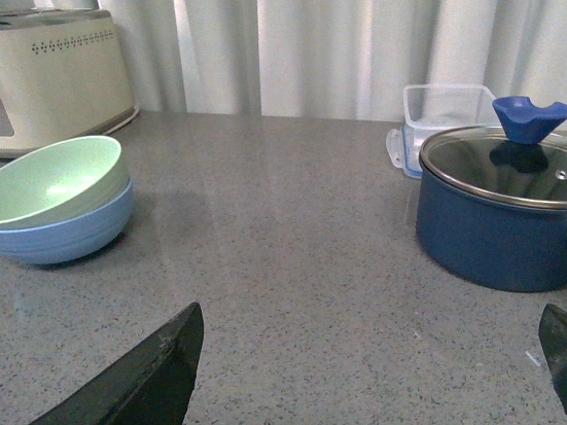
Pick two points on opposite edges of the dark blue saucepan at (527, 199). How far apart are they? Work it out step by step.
Physical size ≈ 16.8 cm
Endpoints: (499, 99), (553, 288)
Apparent size = √((553 - 499)² + (288 - 99)²) = 197 px
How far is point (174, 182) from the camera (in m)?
0.53
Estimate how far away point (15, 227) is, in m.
0.32
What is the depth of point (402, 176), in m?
0.55
